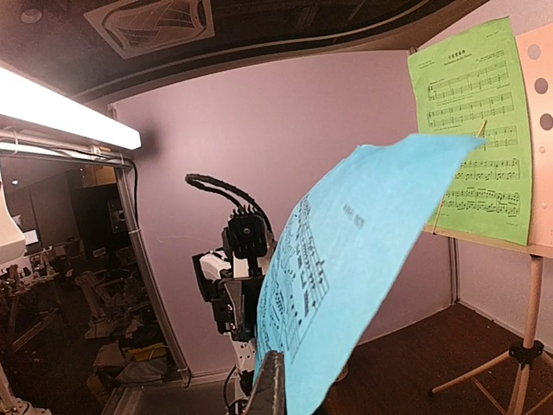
Operator: What's the distance from my viewpoint to the surface at x=441, y=360 (mm)? Answer in JSON.
Robot: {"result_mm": 659}
Operator: Say how far the surface at x=384, y=357 is from the surface at x=401, y=120. I need it in mm. Answer in JSON.
Robot: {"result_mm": 750}
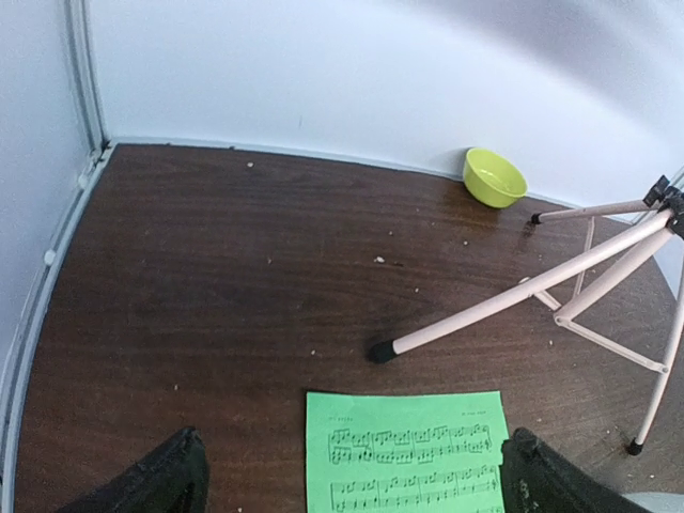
Operator: What's the distance from my viewpoint to the surface at x=527, y=422 (mm)? Answer in JSON.
Robot: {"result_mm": 340}
Operator: Say how far the surface at x=569, y=180 is from the surface at x=66, y=196. I need it in mm. Answer in JSON.
Robot: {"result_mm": 848}
